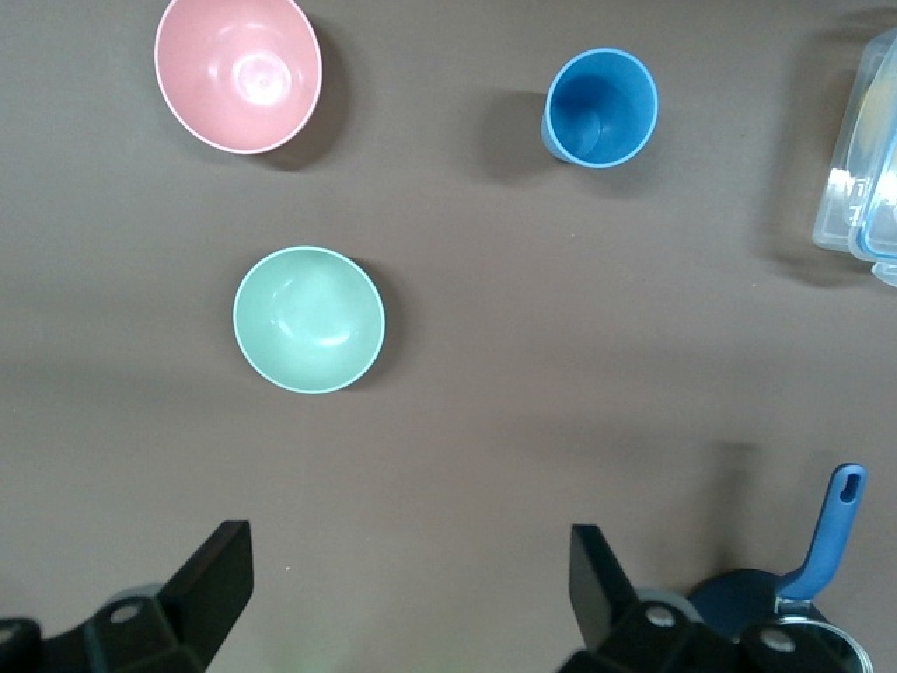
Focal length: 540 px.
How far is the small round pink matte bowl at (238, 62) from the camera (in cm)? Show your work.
True size ≈ 13.3 cm
Opposite edges: (157, 77), (321, 77)
Size in pixels = 321 − 157 = 164 px
Distance from the camera = focal length × true size / size in pixels = 540 × 13.3 / 164 = 43.8 cm
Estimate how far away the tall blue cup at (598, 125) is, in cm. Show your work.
True size ≈ 10.0 cm
Opposite edges: (590, 167), (613, 49)
Size in pixels = √((613 − 590)² + (167 − 49)²) = 120 px
Distance from the camera = focal length × true size / size in pixels = 540 × 10.0 / 120 = 45.0 cm
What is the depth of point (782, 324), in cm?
54.9
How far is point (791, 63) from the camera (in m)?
0.492
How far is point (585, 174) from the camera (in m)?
0.513
